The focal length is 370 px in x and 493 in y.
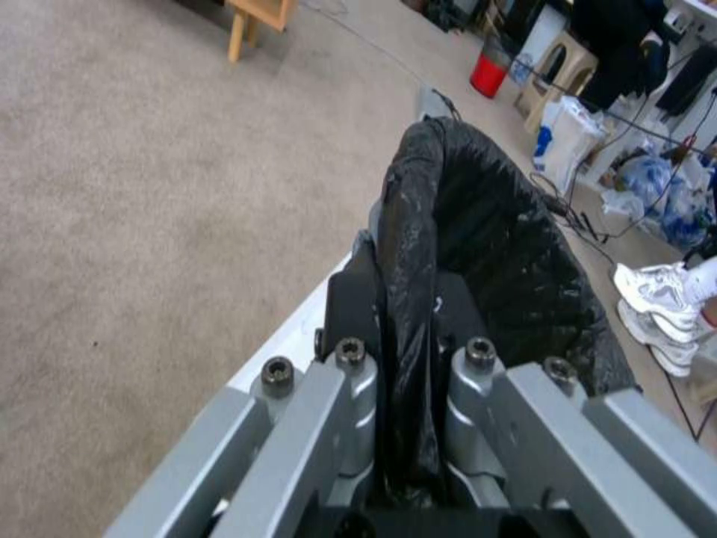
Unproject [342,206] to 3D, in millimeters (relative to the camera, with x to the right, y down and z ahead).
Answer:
(-48, -126, 996)

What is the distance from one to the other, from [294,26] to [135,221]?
1158 millimetres

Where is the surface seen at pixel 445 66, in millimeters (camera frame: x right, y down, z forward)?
(534, -943, 2253)

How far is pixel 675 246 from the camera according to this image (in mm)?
2098

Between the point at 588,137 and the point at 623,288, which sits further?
the point at 588,137

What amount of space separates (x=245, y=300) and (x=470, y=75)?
7.083 ft

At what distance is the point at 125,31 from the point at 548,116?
1.762 meters

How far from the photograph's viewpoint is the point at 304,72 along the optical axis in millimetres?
1371

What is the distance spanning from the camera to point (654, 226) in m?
2.081

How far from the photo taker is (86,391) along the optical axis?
50.4 cm

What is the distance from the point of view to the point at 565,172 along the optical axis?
1769 mm

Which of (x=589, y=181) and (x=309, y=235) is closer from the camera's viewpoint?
(x=309, y=235)

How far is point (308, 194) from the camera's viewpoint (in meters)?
0.962

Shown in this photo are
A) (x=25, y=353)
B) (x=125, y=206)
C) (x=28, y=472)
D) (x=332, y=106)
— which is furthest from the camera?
(x=332, y=106)

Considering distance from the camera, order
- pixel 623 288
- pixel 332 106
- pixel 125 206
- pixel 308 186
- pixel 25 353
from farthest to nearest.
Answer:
pixel 332 106 → pixel 623 288 → pixel 308 186 → pixel 125 206 → pixel 25 353

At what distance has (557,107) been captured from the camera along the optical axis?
1735 mm

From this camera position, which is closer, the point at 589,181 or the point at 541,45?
the point at 589,181

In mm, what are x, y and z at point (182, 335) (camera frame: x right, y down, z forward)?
(-300, 85, 608)

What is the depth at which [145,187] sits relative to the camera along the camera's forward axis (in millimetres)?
750

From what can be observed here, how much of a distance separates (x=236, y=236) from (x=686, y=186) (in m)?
2.528

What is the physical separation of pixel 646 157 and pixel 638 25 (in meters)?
0.684

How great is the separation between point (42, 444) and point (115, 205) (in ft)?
1.182

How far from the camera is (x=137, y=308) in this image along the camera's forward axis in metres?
0.601
